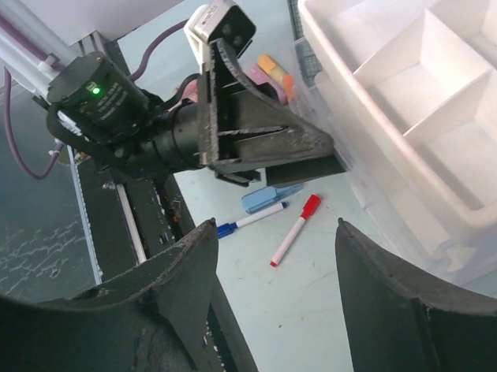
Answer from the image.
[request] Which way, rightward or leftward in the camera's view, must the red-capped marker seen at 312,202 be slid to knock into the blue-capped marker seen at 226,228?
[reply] leftward
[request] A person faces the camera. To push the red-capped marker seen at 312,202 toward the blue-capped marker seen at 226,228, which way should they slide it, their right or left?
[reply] right
